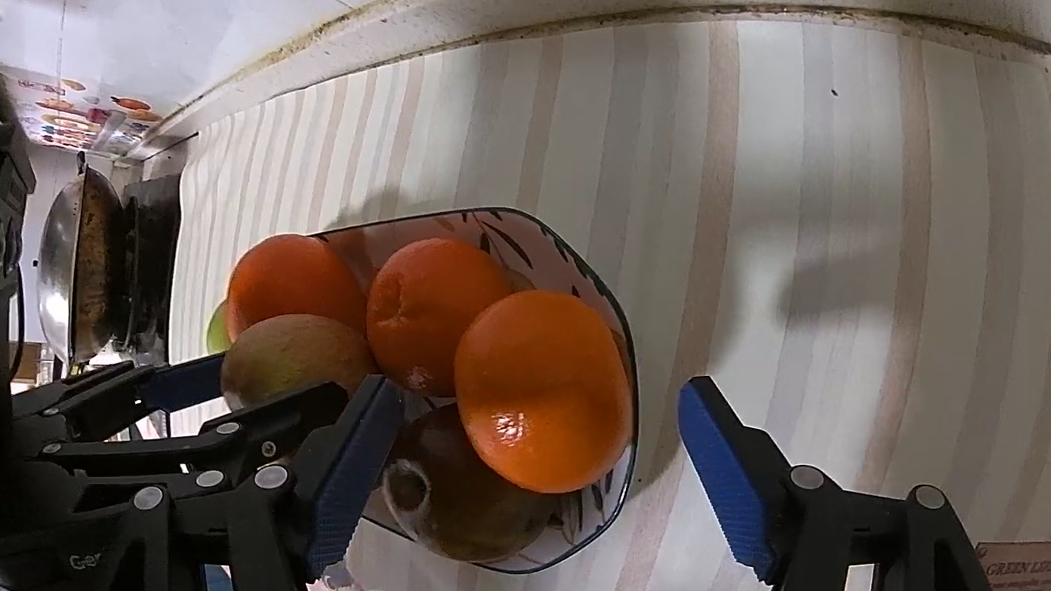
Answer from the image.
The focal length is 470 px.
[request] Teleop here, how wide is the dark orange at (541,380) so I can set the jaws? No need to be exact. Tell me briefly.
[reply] The real width of the dark orange at (541,380) is roughly 0.05 meters.
